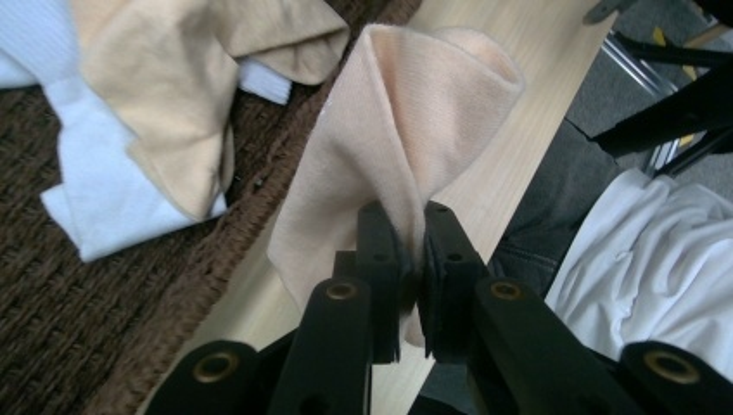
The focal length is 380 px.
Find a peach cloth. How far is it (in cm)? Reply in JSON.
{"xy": [407, 147], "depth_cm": 9.1}
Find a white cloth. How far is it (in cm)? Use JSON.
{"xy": [95, 173], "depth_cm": 20.3}
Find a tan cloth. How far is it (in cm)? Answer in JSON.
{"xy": [189, 95], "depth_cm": 20.4}
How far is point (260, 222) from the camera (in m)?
0.140
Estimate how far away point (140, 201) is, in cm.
20.8
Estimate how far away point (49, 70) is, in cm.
20.0
